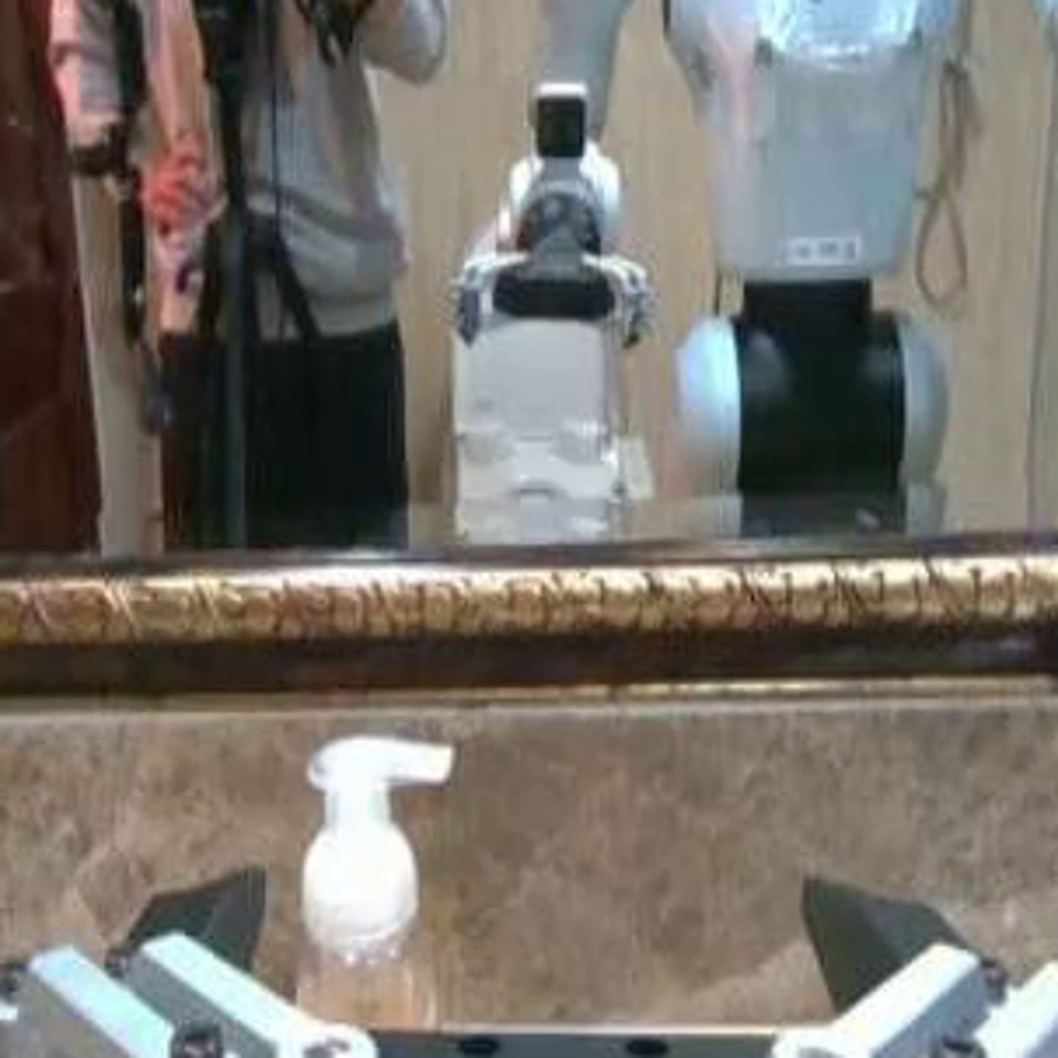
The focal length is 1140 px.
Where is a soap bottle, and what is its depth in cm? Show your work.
Location: (368, 979)
Opposite edges: (305, 879), (417, 886)
Apparent span = √((417 − 305)² + (886 − 879)²) = 112 px
True span ≈ 3.3 cm
Depth = focal length × true span ÷ apparent span = 1140 × 3.3 ÷ 112 = 33.6 cm
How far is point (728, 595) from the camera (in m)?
0.40
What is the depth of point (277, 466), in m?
1.36
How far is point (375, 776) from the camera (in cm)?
33.7
